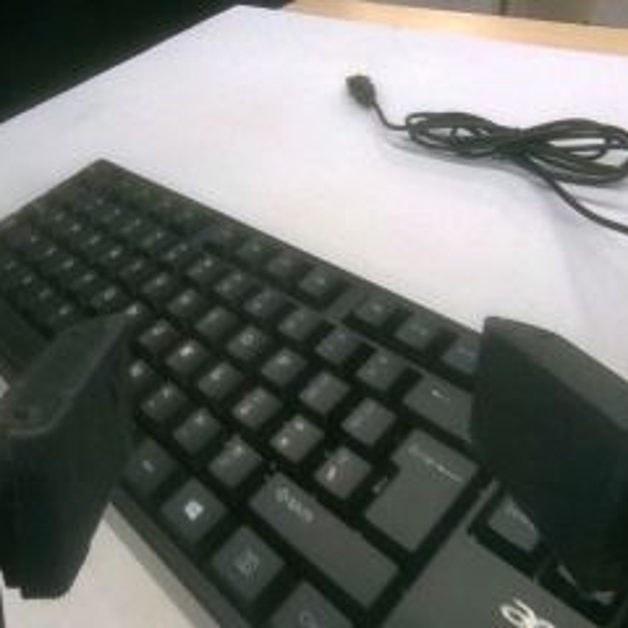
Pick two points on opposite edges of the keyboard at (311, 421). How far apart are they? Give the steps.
Real size ≈ 12.6 cm
Edge pixels: (160, 554), (436, 313)
Apparent size = √((436 − 160)² + (554 − 313)²) = 366 px
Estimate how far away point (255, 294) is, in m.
0.24
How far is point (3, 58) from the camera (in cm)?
50.2
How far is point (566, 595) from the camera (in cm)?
13.9
